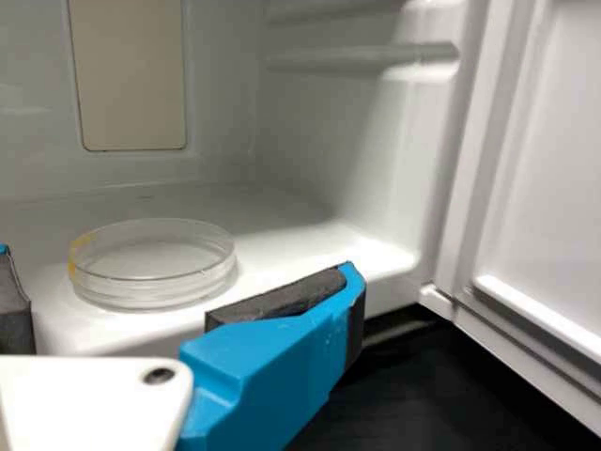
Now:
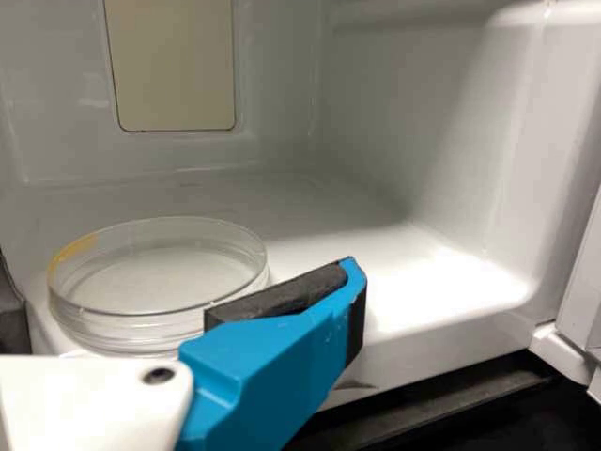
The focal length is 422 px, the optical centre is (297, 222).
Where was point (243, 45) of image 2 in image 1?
[193, 77]
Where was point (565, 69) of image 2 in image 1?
[427, 112]
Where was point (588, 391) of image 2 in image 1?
[455, 324]
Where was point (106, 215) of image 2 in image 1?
[82, 222]
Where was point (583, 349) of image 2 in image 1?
[451, 296]
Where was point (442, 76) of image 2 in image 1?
[353, 111]
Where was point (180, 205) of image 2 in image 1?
[146, 212]
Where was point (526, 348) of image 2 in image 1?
[416, 302]
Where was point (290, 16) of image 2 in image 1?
[232, 54]
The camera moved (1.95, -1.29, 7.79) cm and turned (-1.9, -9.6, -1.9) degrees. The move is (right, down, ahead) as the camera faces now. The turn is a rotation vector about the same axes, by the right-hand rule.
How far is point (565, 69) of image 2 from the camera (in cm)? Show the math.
Match in image 1: (427, 112)
Lens distortion: small
Corrected for the turn = (427, 112) rotated by (1.9, 9.6, 1.9) degrees = (515, 94)
Parallax in x = 515 - 565 = -50 px
Pixels from centre = 515 - 297 = 218 px
Depth = (focal length × move right - pixels from centre × move ahead) / parallax = (422 × 1.95 - 218 × 7.79) / (-50) = (822.9 - 1698.22) / (-50) = -875.32 / (-50) = 17.5 cm
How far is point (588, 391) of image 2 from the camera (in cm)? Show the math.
Match in image 1: (455, 324)
Lens distortion: small
Corrected for the turn = (455, 324) rotated by (1.9, 9.6, 1.9) degrees = (537, 324)
Parallax in y = 324 - 391 = -67 px
Pixels from centre = 324 - 222 = 102 px
Depth = (focal length × move down - pixels from centre × move ahead) / parallax = (422 × (-1.29) - 102 × 7.79) / (-67) = (-544.38 - 794.58) / (-67) = -1338.96 / (-67) = 20.0 cm
